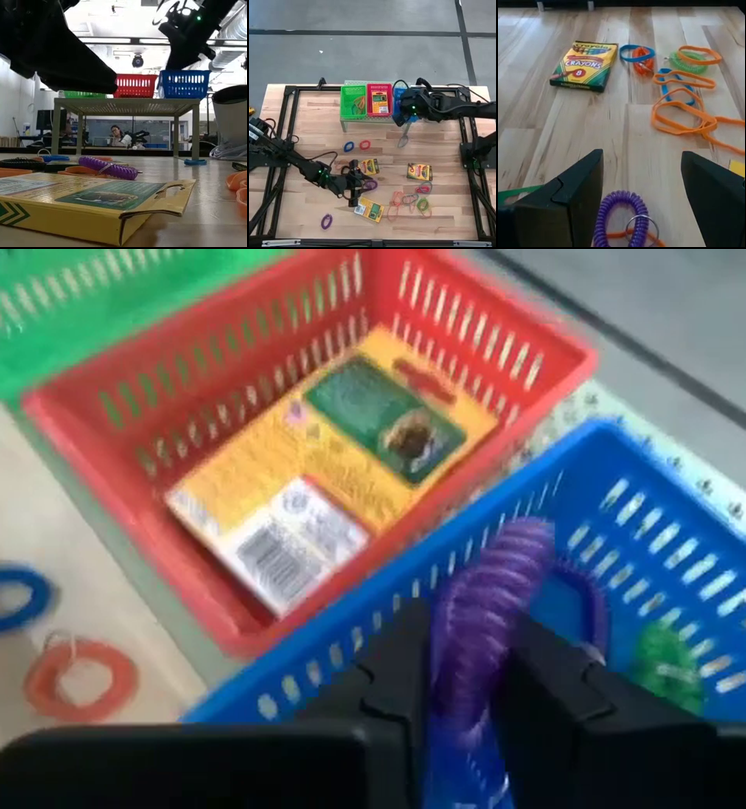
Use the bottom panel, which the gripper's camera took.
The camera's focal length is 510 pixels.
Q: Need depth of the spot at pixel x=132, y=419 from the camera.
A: roughly 7.2 inches
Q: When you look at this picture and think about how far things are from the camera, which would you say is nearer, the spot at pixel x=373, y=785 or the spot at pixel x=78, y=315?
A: the spot at pixel x=373, y=785
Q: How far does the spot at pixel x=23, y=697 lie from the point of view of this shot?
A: roughly 11.8 inches
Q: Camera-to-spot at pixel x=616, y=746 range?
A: roughly 2.0 inches
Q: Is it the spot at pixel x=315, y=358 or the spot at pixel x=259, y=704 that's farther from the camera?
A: the spot at pixel x=315, y=358
